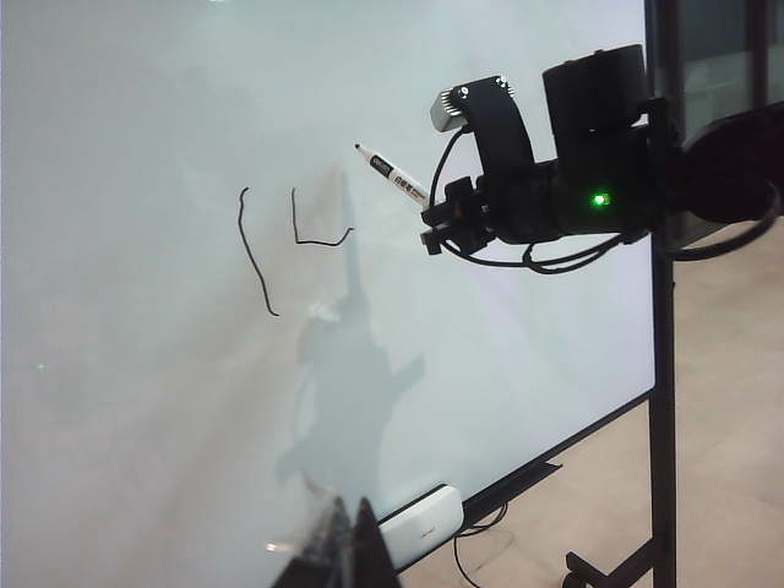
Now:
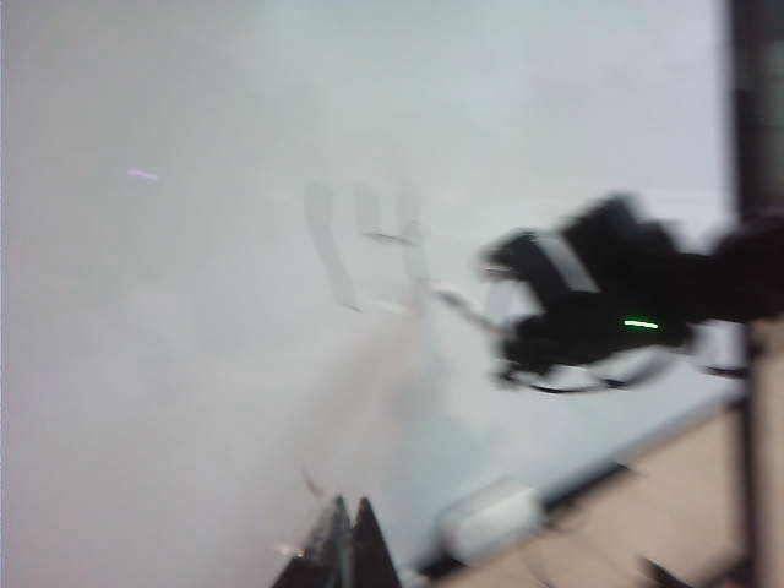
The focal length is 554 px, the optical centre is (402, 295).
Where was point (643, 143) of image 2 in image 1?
hidden
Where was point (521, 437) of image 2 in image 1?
[441, 438]
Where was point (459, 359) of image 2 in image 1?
[378, 361]
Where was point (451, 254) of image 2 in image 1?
[367, 253]
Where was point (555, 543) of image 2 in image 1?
[478, 541]
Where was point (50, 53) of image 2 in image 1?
out of view
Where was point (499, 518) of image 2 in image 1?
[421, 521]
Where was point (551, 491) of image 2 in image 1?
[472, 490]
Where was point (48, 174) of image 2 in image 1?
out of view
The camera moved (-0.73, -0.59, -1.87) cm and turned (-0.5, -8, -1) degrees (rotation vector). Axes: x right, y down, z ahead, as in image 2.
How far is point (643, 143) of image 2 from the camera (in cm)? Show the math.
In image 1: hidden, so can't triangulate
Depth by eye ~ 74.6 cm
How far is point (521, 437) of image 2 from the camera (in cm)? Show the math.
In image 1: (441, 438)
Lens distortion: small
Corrected for the turn = (441, 438) rotated by (0.5, 8, 1) degrees = (517, 437)
Shift in x = 517 - 521 = -4 px, too small to triangulate
Depth by eye ~ 74.3 cm
